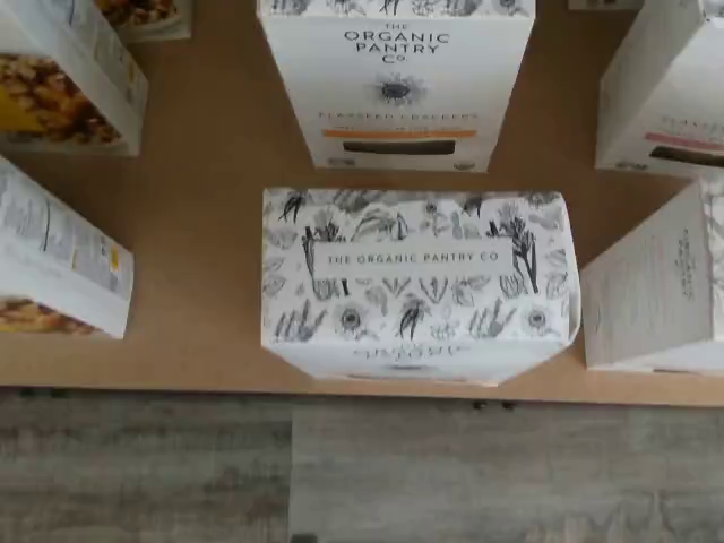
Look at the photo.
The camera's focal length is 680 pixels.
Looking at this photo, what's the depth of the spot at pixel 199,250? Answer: 0.459 metres from the camera.
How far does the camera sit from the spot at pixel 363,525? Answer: Roughly 0.487 metres from the viewpoint.
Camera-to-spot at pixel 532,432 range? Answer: 0.499 metres from the camera.
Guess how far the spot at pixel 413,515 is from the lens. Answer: Maybe 0.488 metres.
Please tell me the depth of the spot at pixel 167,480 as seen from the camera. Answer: The spot at pixel 167,480 sits about 0.500 metres away.
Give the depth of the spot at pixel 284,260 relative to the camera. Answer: About 0.267 metres from the camera.
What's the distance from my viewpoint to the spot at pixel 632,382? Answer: It's roughly 0.432 metres from the lens.
